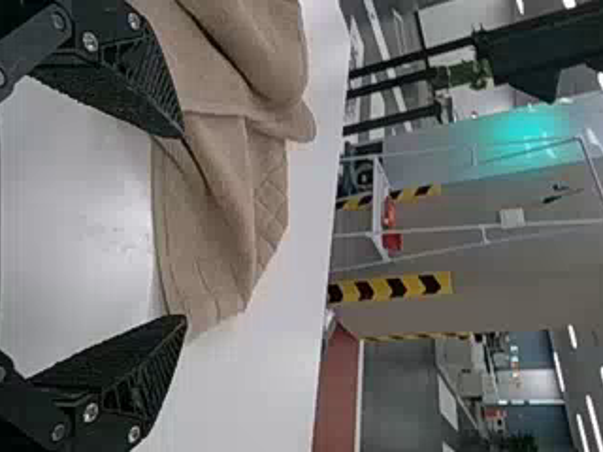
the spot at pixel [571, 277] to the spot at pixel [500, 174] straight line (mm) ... 737
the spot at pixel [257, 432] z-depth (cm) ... 37.7
